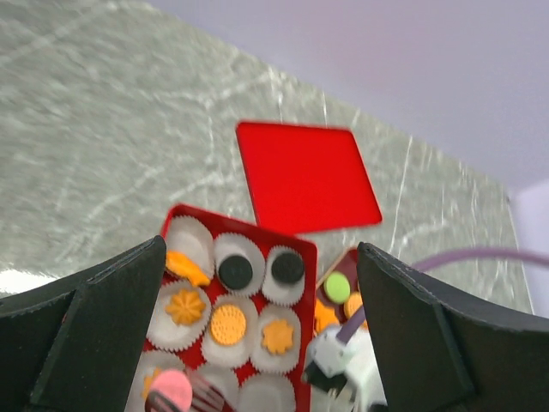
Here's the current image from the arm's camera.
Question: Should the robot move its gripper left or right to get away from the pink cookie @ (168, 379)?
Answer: right

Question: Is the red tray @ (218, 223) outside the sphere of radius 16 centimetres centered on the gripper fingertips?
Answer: yes

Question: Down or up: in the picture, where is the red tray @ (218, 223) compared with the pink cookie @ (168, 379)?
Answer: up

